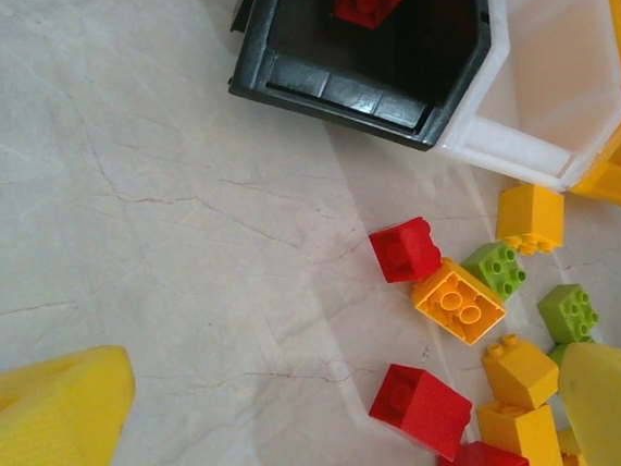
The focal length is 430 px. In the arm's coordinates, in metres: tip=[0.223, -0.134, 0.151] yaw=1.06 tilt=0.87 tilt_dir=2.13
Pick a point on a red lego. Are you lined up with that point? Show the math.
Red lego: at (414, 403)
Where the gripper would land if lowered straight down: (206, 347)
Offset right in the image: about 0.098 m
Offset up in the image: about -0.028 m
Image right, in the arm's axes = (cos(yaw), sin(yaw)) = (cos(1.06), sin(1.06)) = (0.489, 0.872)
Image up, in the arm's axes = (-sin(yaw), cos(yaw)) = (-0.872, 0.489)
Move = offset right * image right + offset up * image up = 0.098 * (0.489, 0.872) + (-0.028) * (-0.872, 0.489) = (0.072, 0.072) m
Target = tip + move = (0.223, -0.134) + (0.072, 0.072) = (0.295, -0.062) m
Distance to move = sqrt(0.072^2 + 0.072^2) = 0.102 m
Lined up (within 0.02 m)? 0.102 >= 0.02, so no
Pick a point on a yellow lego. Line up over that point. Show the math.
Yellow lego: at (452, 297)
Where the gripper would land if lowered straight down: (206, 347)
Offset right in the image: about 0.136 m
Offset up in the image: about 0.026 m
Image right, in the arm's axes = (cos(yaw), sin(yaw)) = (cos(1.06), sin(1.06)) = (0.489, 0.872)
Image up, in the arm's axes = (-sin(yaw), cos(yaw)) = (-0.872, 0.489)
Move = offset right * image right + offset up * image up = 0.136 * (0.489, 0.872) + 0.026 * (-0.872, 0.489) = (0.044, 0.131) m
Target = tip + move = (0.223, -0.134) + (0.044, 0.131) = (0.267, -0.003) m
Distance to move = sqrt(0.044^2 + 0.131^2) = 0.138 m
Already lined up (within 0.02 m)? 0.138 >= 0.02, so no
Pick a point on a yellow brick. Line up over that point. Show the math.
Yellow brick: at (523, 373)
Where the gripper would land if lowered straight down: (206, 347)
Offset right in the image: about 0.186 m
Offset up in the image: about -0.019 m
Image right, in the arm's axes = (cos(yaw), sin(yaw)) = (cos(1.06), sin(1.06)) = (0.489, 0.872)
Image up, in the arm's axes = (-sin(yaw), cos(yaw)) = (-0.872, 0.489)
Move = offset right * image right + offset up * image up = 0.186 * (0.489, 0.872) + (-0.019) * (-0.872, 0.489) = (0.108, 0.153) m
Target = tip + move = (0.223, -0.134) + (0.108, 0.153) = (0.331, 0.019) m
Distance to move = sqrt(0.108^2 + 0.153^2) = 0.187 m
Already lined up (within 0.02 m)? 0.187 >= 0.02, so no
